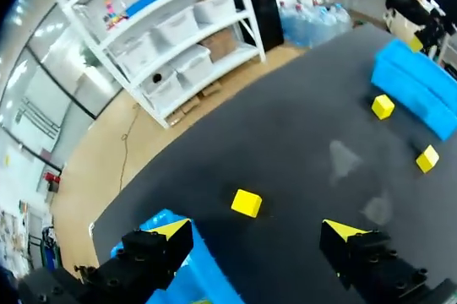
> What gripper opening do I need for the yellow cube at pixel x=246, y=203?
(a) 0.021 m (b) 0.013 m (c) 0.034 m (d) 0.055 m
(c) 0.034 m
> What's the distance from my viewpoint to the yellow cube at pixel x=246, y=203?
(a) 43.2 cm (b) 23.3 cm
(b) 23.3 cm
